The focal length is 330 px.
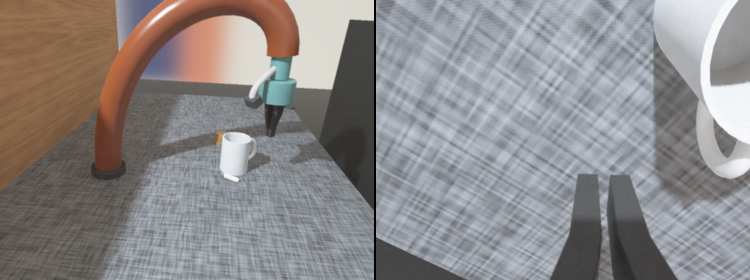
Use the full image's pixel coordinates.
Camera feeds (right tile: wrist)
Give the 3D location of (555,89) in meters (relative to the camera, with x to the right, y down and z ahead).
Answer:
(-0.005, -0.034, 0.223)

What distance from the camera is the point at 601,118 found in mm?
232

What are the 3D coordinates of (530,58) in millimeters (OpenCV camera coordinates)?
(-21, -53, 214)

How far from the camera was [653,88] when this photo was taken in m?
0.219

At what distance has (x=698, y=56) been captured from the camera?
0.384ft

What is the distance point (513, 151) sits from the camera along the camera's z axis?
250mm

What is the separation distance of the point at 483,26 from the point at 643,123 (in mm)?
123

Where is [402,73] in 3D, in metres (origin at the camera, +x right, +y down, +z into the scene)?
(-0.106, -0.044, 0.224)

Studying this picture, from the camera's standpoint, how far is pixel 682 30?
0.447ft

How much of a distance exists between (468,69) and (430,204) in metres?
0.125

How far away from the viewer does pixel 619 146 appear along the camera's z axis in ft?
0.795

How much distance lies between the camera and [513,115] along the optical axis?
235mm

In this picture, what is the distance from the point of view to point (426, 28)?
0.209 metres

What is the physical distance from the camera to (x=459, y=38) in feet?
0.690
